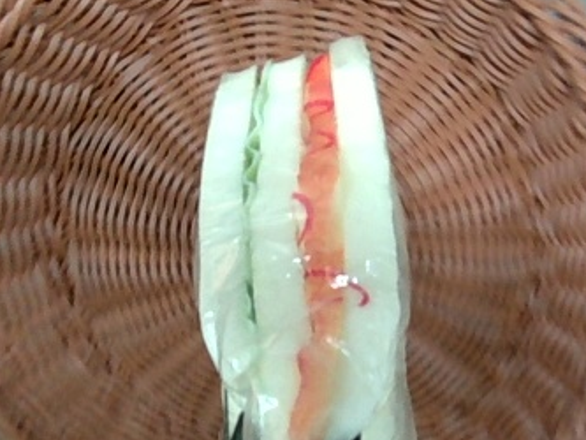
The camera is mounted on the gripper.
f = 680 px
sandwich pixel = (x=310, y=275)
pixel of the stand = can't see any stand
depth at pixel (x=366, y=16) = 0.287 m
